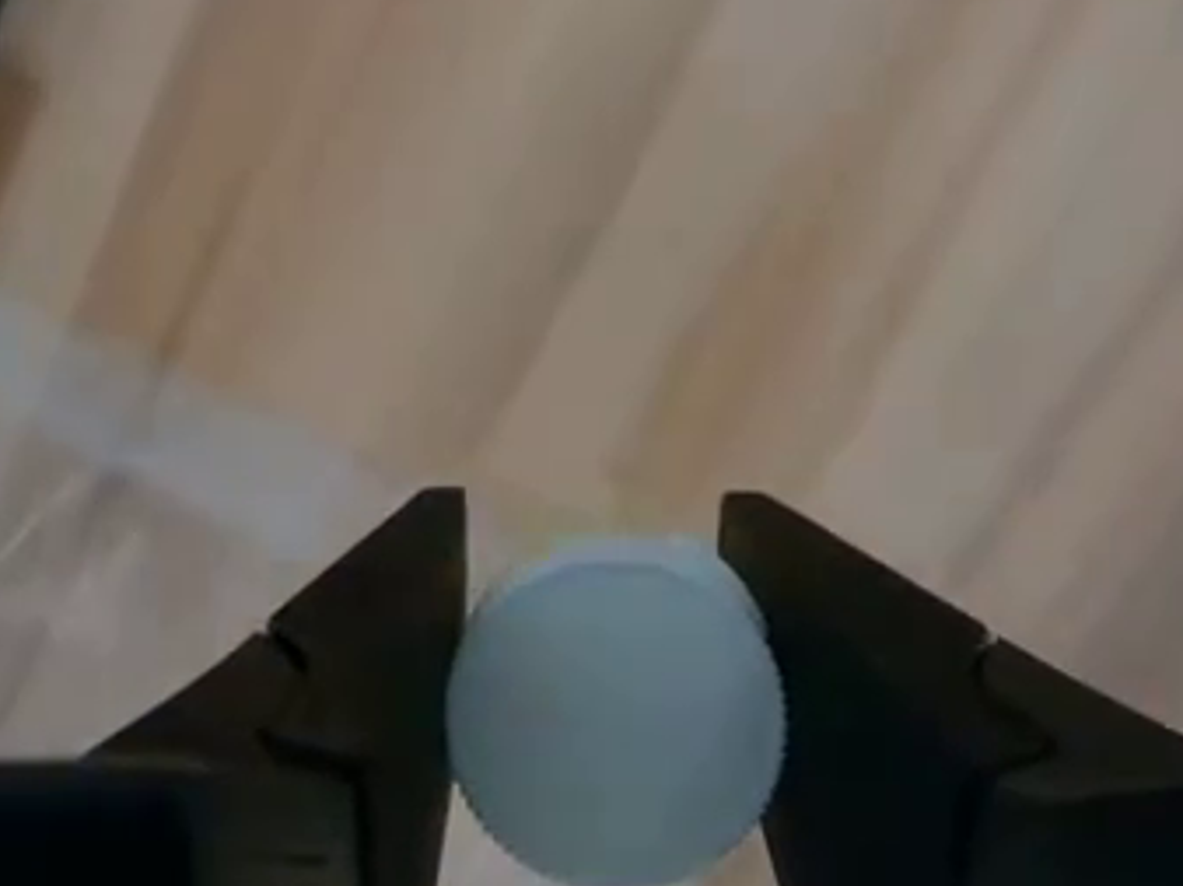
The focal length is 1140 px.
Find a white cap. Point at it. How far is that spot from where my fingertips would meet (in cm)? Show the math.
Where the fingertips would meet: at (606, 560), depth ≈ 11.0 cm
White cap: at (614, 684), depth ≈ 7.6 cm
Ahead = object depth − fingertip depth = 7.6 − 11.0 = -3.4 cm
Right of the fingertips ≈ -0.2 cm
Down from the fingertips ≈ 0.3 cm
Total distance = √(ahead² + right² + down²) = √((-3.4)² + (-0.2)² + 0.3²) = 3.4 cm
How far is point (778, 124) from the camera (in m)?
0.20
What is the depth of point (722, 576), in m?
0.08
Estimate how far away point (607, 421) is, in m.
0.21
